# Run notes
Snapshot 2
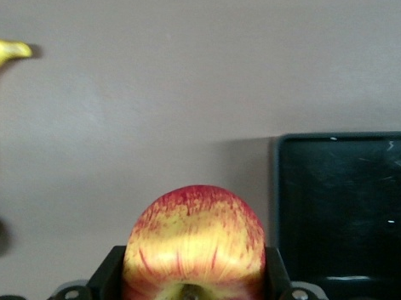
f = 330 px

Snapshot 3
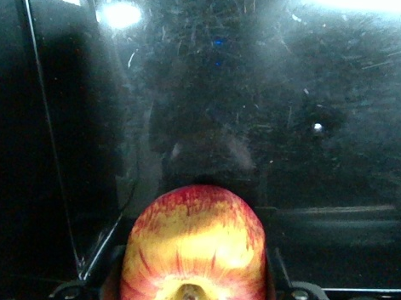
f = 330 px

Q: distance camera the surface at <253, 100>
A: Maybe 17.2 centimeters.
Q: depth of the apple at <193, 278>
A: Roughly 13.1 centimeters from the viewpoint.
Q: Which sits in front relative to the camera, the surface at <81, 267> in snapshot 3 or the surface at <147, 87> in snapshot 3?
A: Going with the surface at <147, 87> in snapshot 3.
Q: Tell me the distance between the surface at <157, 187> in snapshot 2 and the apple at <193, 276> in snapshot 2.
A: My estimate is 28.6 centimeters.
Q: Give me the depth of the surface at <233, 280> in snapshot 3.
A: That's 12.8 centimeters.
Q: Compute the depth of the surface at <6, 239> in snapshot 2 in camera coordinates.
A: Somewhere near 43.5 centimeters.
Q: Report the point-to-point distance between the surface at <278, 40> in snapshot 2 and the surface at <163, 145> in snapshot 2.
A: About 18.5 centimeters.
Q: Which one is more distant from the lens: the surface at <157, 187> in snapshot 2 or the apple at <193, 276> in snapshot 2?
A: It's the surface at <157, 187> in snapshot 2.
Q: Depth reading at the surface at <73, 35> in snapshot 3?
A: 16.9 centimeters, roughly.
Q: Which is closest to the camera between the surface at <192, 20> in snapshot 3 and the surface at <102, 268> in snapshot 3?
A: I'd say the surface at <102, 268> in snapshot 3.
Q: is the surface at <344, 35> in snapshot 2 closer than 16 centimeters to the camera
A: No.
